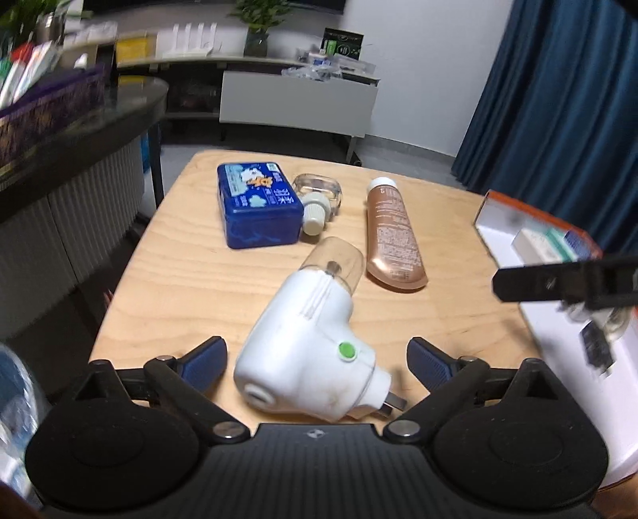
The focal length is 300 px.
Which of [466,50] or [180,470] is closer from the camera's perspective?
[180,470]

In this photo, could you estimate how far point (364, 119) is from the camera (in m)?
1.093

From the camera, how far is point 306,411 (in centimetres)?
11.9

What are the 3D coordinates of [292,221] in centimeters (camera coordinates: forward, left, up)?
(23.2, 2.0, 4.0)

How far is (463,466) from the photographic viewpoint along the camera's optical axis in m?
0.043

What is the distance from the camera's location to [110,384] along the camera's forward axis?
7.1cm

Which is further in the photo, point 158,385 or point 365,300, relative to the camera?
point 365,300

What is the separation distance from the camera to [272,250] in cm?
23.3

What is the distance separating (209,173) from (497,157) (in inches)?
61.68

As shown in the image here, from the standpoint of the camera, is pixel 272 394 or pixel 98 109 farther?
pixel 98 109

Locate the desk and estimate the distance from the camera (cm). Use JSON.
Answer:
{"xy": [191, 280], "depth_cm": 19.4}

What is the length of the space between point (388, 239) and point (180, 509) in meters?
0.235

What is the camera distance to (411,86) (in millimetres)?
1374

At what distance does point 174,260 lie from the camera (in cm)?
20.4

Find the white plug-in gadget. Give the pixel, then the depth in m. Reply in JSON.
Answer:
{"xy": [307, 359], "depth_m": 0.116}

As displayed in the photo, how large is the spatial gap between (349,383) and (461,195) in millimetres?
393

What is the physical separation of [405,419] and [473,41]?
1896 mm

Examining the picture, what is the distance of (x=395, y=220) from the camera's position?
10.20 inches

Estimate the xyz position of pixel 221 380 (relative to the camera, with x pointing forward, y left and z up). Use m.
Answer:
(0.148, 0.052, -0.058)
